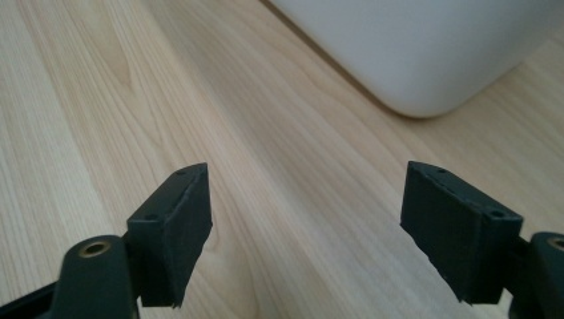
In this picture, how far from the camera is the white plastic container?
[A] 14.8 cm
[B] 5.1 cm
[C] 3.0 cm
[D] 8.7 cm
A
